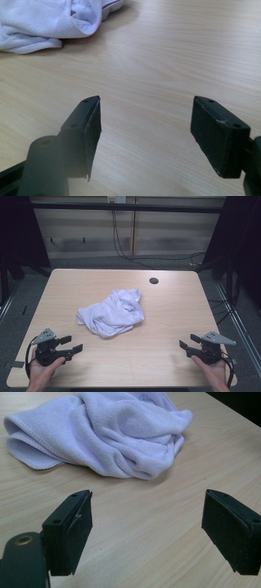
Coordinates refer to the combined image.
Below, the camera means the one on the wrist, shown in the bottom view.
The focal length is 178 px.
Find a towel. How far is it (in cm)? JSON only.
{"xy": [104, 432], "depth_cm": 20.4}
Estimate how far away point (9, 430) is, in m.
0.20
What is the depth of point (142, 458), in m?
0.20
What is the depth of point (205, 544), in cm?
19.0
